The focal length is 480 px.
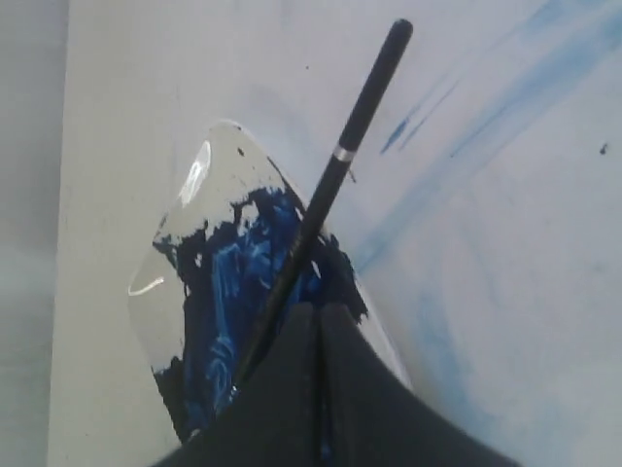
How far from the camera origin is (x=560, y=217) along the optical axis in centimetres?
17.8

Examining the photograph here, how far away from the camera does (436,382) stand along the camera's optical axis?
0.728 feet

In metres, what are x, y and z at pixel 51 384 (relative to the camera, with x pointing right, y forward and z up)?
(-0.374, 0.699, -0.247)

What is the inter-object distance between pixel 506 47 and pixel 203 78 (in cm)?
22.3

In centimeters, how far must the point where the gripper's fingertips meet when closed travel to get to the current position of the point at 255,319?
20.1

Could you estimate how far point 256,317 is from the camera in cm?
31.3

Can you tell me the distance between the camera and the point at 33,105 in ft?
1.997

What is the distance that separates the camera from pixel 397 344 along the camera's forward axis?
0.237 m

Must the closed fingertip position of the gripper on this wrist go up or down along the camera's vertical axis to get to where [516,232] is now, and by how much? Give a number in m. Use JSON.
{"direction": "up", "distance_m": 0.026}

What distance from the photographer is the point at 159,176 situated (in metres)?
0.406

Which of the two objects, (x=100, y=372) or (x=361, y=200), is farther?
(x=100, y=372)

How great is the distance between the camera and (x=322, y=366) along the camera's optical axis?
107 mm

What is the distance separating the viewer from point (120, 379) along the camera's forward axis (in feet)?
1.655

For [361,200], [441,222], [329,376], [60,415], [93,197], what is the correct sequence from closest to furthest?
[329,376] < [441,222] < [361,200] < [93,197] < [60,415]

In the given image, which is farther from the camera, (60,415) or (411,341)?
(60,415)

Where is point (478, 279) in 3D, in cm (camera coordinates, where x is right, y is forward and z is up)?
(7.1, 20.3, -2.8)

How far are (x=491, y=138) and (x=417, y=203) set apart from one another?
0.145ft

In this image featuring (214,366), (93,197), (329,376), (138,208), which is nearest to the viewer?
(329,376)

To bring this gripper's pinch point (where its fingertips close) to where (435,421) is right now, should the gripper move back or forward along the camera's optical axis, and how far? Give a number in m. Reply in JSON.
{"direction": "back", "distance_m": 0.051}

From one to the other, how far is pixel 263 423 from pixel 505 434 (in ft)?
0.549

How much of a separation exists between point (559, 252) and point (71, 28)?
0.541 meters

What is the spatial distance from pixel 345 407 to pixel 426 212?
0.155 meters

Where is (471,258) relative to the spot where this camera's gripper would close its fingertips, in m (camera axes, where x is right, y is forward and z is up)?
(0.067, 0.084, 0.015)

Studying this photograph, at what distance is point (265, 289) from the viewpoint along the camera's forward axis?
1.005 feet

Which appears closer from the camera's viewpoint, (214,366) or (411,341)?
(411,341)

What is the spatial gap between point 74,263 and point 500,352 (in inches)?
20.85

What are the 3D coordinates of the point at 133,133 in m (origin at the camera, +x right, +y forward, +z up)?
(-0.160, 0.437, 0.072)
